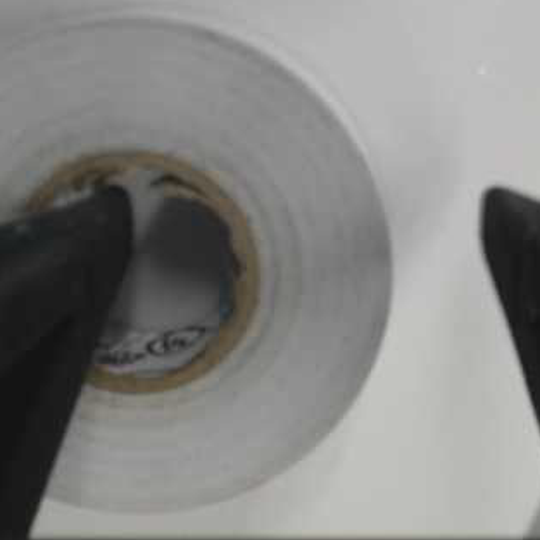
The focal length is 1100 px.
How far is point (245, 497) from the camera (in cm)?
18.9
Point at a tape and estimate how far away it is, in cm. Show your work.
Location: (238, 347)
Opposite edges: (7, 43), (303, 453)
Size in pixels = √((303 - 7)² + (453 - 43)²) = 506 px
Physical size ≈ 7.3 cm
Distance = focal length × physical size / size in pixels = 1100 × 7.3 / 506 = 15.9 cm
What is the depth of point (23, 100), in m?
0.150
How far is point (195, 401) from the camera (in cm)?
16.3
